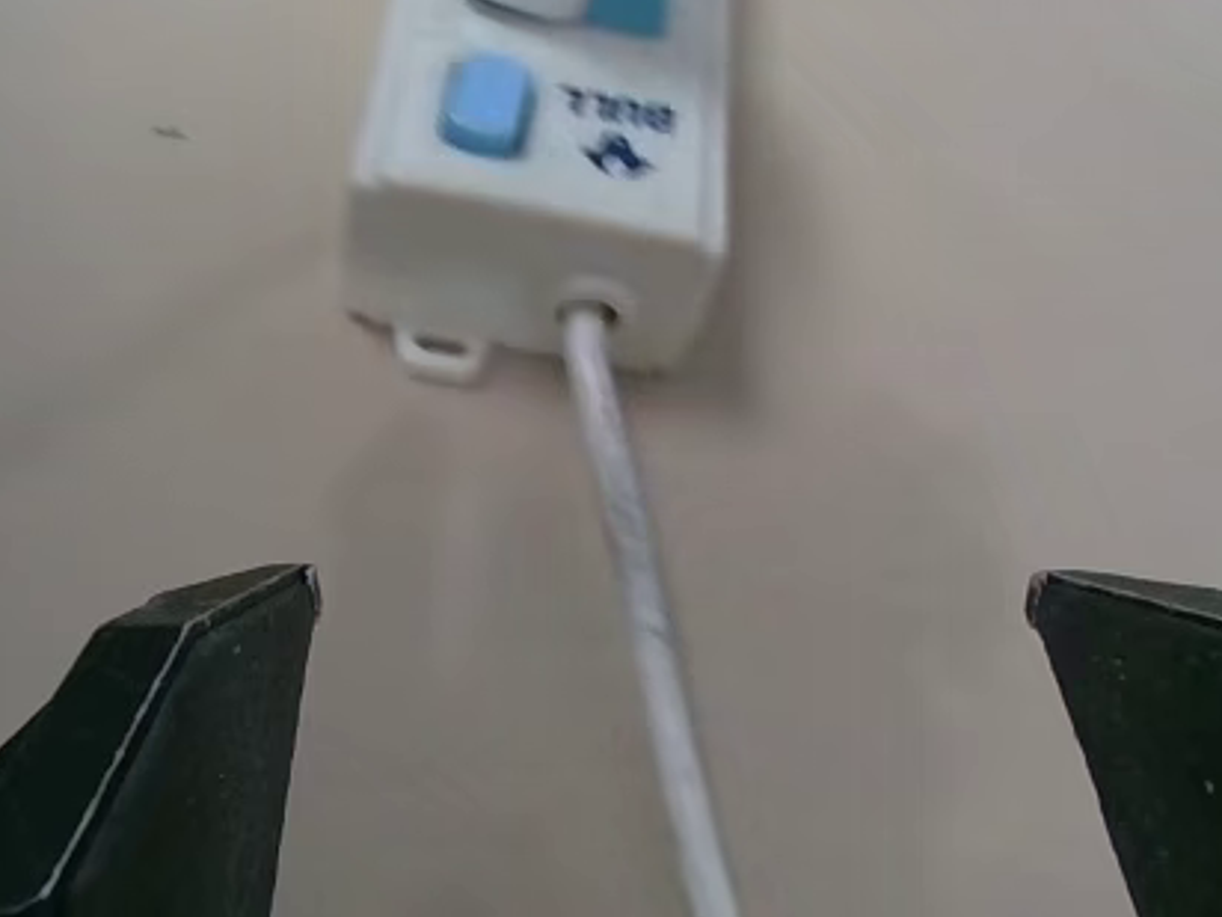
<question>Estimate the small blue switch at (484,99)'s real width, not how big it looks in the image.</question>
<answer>1.4 centimetres</answer>
